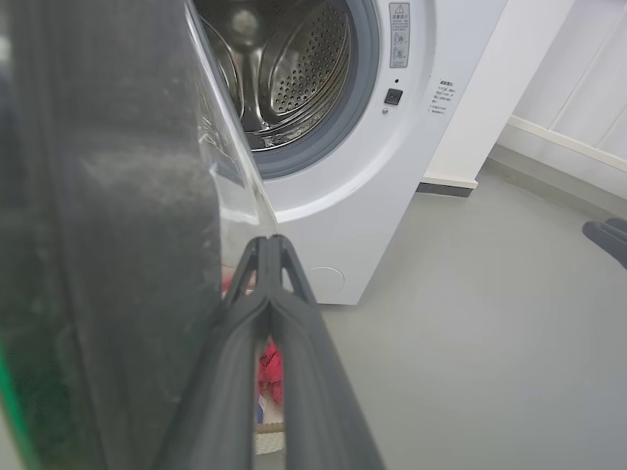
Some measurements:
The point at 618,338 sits 98.5 centimetres from the camera.
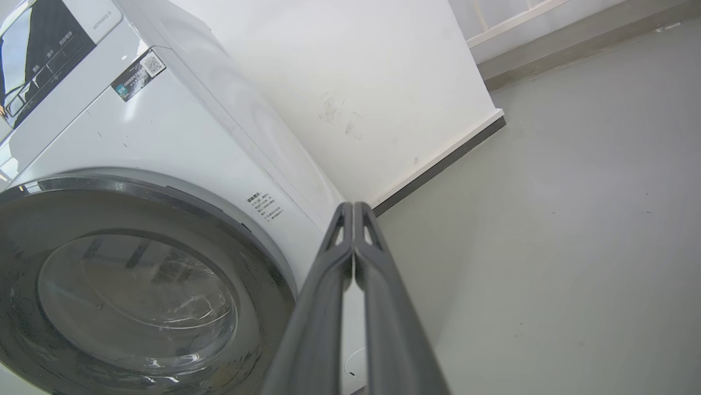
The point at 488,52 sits 135.7 centimetres from the camera.
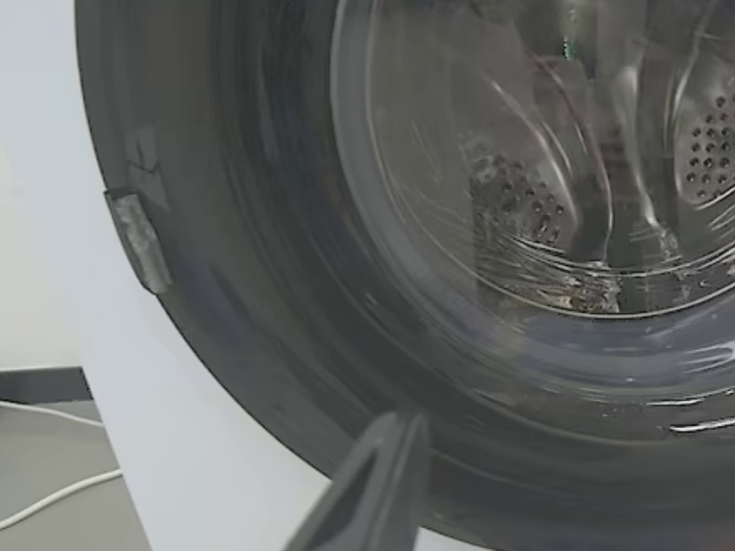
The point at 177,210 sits 40.2 centimetres from the camera.
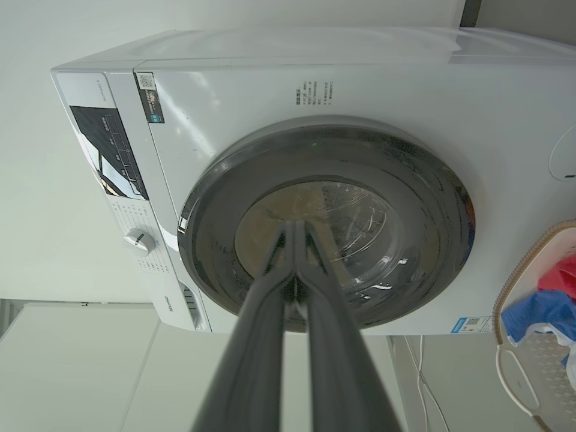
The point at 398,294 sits 57.5 centimetres from the camera.
